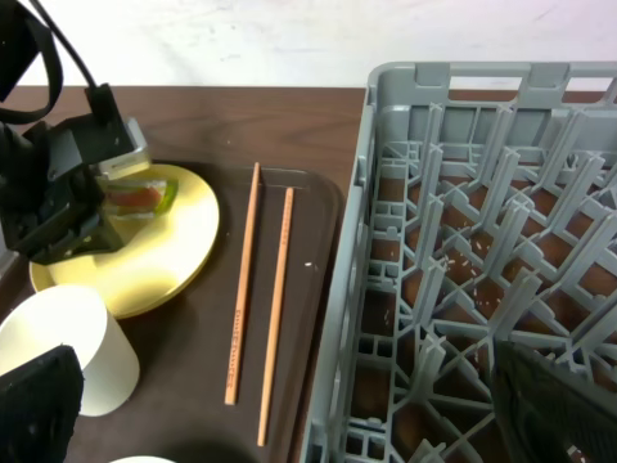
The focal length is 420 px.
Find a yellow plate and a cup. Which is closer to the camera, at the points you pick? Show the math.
Yellow plate: pixel (136, 275), depth ≈ 38.7 cm
Cup: pixel (63, 315), depth ≈ 28.7 cm
Comparison: 28.7 < 38.7
Closer: cup
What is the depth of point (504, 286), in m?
0.323
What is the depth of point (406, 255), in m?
0.352
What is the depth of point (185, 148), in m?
0.504
